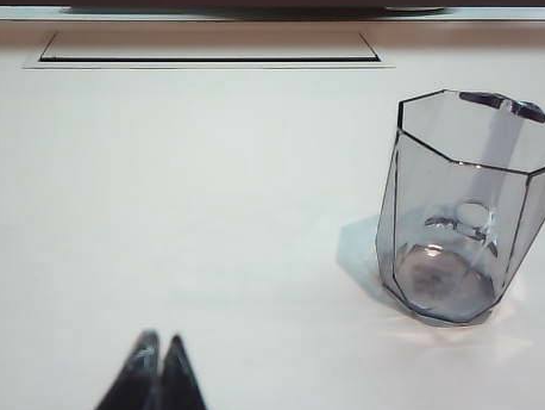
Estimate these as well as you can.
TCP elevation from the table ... 0.15 meters
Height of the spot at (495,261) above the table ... 0.05 meters
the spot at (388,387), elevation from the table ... 0.00 meters
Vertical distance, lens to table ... 0.23 meters
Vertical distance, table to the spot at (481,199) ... 0.09 meters
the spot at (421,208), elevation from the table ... 0.07 meters
